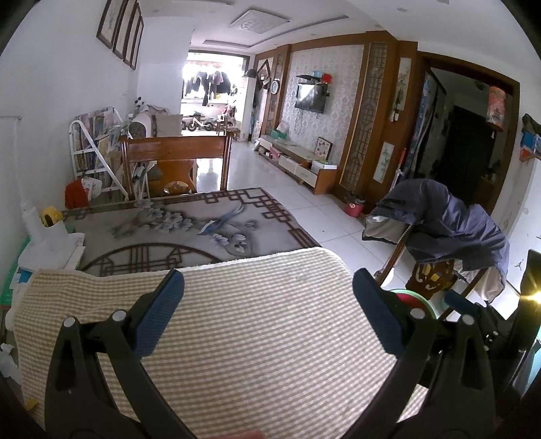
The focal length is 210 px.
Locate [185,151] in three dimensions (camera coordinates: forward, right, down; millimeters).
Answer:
(670, -295, -214)

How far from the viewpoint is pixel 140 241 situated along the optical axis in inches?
17.51

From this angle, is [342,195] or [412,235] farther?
[342,195]

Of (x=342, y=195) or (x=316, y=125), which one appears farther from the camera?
(x=316, y=125)

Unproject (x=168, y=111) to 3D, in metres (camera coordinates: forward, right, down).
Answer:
(2.856, -1.658, -1.658)

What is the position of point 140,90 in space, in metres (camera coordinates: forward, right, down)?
(2.445, -2.049, -1.941)

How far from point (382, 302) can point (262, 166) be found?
3463 millimetres

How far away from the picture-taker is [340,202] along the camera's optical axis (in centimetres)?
266.1

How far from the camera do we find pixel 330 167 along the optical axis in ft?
8.66

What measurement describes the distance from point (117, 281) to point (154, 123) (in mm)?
3035

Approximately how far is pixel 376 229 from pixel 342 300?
1.707 ft

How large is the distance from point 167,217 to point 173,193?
177 millimetres

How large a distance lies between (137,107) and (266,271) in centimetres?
345.6

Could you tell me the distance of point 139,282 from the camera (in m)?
0.34

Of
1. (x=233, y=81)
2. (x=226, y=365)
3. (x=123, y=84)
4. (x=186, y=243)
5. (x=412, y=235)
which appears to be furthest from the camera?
(x=233, y=81)

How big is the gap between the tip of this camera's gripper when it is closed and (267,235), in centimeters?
42.9

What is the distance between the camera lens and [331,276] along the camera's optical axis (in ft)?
1.47

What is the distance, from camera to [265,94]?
406.5 cm

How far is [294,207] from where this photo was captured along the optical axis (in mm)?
2327

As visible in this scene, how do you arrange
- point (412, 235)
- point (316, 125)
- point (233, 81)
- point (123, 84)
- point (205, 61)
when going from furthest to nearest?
point (233, 81) > point (205, 61) > point (316, 125) > point (123, 84) > point (412, 235)

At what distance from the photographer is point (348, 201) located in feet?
7.84

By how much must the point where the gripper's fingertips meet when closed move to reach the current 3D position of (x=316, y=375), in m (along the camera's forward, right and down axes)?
(0.116, 0.075, 0.222)

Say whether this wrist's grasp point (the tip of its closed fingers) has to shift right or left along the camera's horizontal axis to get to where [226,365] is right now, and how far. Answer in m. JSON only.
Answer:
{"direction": "left", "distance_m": 0.063}

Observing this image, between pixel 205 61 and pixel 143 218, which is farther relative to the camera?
pixel 205 61

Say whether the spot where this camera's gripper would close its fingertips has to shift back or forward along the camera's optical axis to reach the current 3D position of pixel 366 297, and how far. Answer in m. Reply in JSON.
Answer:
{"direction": "back", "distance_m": 0.037}

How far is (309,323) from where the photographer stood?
33.6 centimetres

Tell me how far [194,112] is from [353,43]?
408.7cm
